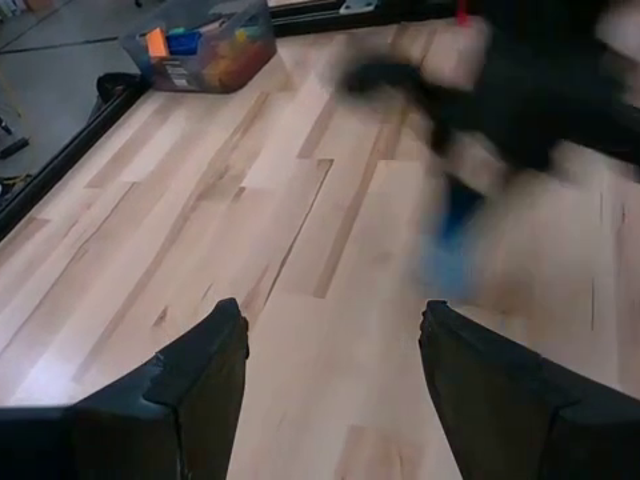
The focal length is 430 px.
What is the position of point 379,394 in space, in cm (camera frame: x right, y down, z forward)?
(3.5, 9.3, 26.1)

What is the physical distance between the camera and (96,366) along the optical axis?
1.061 feet

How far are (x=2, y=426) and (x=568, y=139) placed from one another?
194 millimetres

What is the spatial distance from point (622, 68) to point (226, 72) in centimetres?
48.5

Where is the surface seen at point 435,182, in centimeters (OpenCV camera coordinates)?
(9.6, -4.9, 36.8)

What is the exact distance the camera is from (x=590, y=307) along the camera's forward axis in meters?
0.27

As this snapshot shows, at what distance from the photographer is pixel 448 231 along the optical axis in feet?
0.89

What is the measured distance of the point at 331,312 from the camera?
1.006ft

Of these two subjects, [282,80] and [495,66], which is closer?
[495,66]

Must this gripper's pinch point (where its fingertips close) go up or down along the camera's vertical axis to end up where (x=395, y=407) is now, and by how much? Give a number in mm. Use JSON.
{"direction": "down", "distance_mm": 78}

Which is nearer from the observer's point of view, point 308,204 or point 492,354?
point 492,354

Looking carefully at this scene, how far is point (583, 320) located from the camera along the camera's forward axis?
0.859 ft

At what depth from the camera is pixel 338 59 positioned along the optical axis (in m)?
0.56

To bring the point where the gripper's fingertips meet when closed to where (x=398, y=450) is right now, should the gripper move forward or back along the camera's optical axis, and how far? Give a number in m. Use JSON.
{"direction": "forward", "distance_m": 0.128}

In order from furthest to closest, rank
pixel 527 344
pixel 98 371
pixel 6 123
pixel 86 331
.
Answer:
1. pixel 6 123
2. pixel 86 331
3. pixel 98 371
4. pixel 527 344

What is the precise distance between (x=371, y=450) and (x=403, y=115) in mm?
320

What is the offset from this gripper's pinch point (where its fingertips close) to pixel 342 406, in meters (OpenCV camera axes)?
(0.009, 0.080, 0.151)

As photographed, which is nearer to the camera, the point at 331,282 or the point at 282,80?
the point at 331,282

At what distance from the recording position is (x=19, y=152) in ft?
8.58

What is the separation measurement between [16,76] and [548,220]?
14.908 feet

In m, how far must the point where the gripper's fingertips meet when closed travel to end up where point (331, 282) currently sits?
0.21

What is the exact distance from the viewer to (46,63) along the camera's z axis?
11.894 feet

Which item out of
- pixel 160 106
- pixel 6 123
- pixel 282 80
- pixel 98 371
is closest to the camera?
pixel 98 371

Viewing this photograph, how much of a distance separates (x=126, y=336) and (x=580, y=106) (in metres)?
0.33

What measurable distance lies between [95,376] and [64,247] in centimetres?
18.0

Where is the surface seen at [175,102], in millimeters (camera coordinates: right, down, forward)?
(-203, -193, 593)

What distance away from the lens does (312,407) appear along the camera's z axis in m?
0.26
